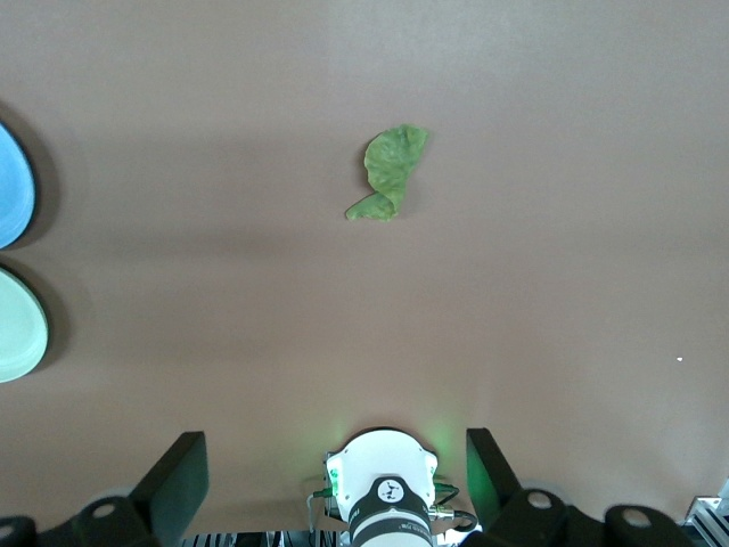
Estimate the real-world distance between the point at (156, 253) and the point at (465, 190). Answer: Looks like 41.4cm.
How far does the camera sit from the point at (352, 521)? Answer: I'd estimate 62.3cm.
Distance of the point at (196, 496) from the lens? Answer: 14.0cm or so.
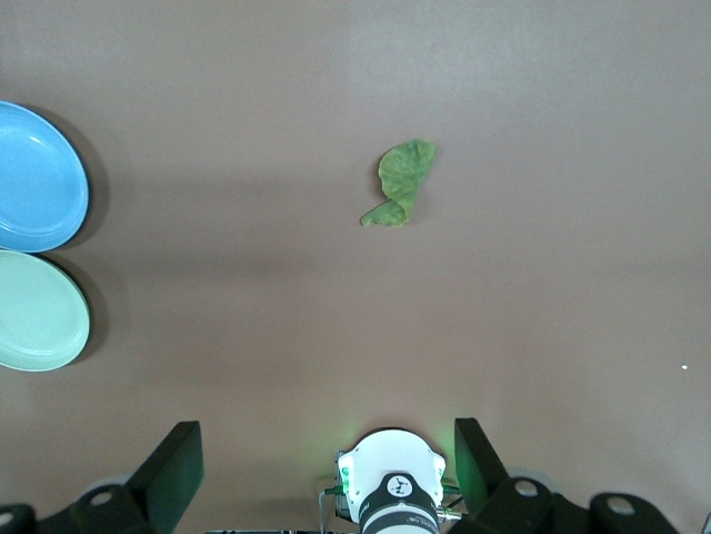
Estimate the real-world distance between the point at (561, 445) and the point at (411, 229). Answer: Looks like 48.8cm.
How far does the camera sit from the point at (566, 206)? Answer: I'd estimate 61.0cm.
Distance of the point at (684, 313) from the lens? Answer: 67.0cm or so.
